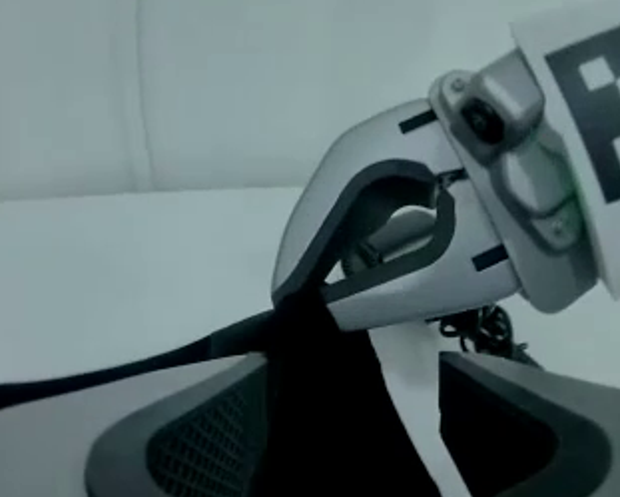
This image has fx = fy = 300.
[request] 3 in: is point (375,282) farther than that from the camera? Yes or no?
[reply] Yes
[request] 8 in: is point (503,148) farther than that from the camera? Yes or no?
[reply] No
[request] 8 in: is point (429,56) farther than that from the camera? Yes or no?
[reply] Yes
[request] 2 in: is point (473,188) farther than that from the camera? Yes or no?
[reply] Yes
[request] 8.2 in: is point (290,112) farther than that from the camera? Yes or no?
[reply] Yes
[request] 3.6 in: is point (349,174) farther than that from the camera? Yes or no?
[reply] Yes
